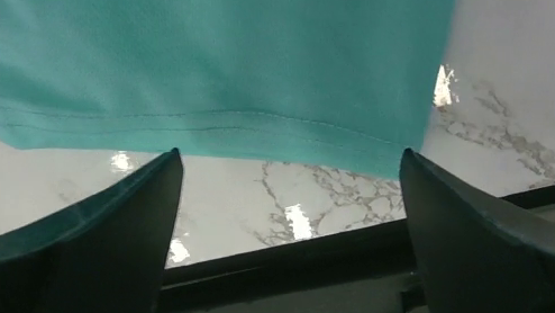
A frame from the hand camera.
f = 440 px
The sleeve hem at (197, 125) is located 4 cm from the end effector's fingertips.
